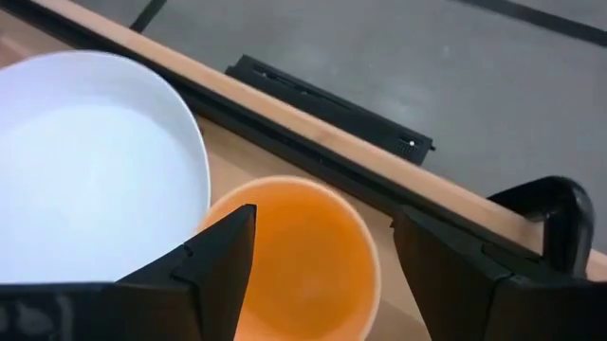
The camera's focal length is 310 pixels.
<question>Could you tell me how far apart pixel (580, 28) and pixel (294, 231) really are? Answer in centimeters. Tell me briefly.</question>
<answer>Going straight from pixel (580, 28) to pixel (294, 231) covers 151.8 cm.</answer>
<question>Please tell me the depth of pixel (580, 28) as seen from the camera. Answer in centimeters. Tell me briefly.</question>
<answer>Pixel (580, 28) is at a depth of 113.1 cm.</answer>
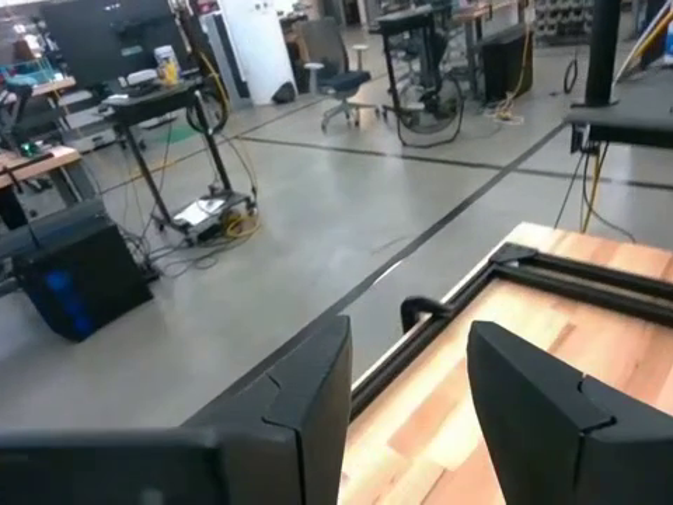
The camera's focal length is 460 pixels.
<question>Could you tell me how far apart pixel (433, 201) and pixel (541, 87) really are? Answer in centimeters. Tell me briefly.</question>
<answer>Going straight from pixel (433, 201) to pixel (541, 87) covers 255.0 cm.</answer>
<question>Please tell me the depth of pixel (565, 397) as seen from the camera. Answer in centimeters. Tell me briefly.</question>
<answer>Pixel (565, 397) is at a depth of 6.4 cm.</answer>
